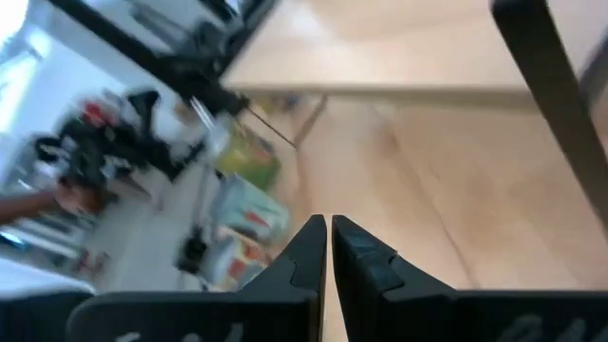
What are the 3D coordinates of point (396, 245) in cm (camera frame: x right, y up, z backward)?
(8.0, -6.4, -26.6)

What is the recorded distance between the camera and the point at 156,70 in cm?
70.6

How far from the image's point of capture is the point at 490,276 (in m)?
0.201

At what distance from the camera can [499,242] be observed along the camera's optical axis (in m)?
0.208

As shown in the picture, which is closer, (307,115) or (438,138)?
(438,138)

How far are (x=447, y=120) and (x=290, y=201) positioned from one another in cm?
22.1

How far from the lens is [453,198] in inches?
9.89

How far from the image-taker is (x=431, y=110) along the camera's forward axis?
32.4cm

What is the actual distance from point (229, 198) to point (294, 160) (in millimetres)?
137

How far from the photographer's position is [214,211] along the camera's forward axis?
1.269 ft

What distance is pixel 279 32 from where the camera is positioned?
1.098ft

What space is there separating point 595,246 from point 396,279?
183mm

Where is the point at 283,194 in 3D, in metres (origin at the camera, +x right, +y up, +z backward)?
(-0.030, -0.034, -0.447)

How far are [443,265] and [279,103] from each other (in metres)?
0.507

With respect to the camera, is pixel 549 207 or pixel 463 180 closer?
pixel 549 207

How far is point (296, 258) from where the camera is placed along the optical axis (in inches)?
2.80

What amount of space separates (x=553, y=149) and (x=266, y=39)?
0.298 m

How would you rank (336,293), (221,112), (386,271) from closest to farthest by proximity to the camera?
(386,271) → (336,293) → (221,112)

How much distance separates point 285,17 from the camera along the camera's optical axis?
0.358 metres

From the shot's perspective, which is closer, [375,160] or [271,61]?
[271,61]

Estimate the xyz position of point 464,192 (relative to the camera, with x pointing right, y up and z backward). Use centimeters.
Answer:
(12.8, -1.7, -24.7)

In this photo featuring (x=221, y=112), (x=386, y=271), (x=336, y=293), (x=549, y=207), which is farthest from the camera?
(x=221, y=112)

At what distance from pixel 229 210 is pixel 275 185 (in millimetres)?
128
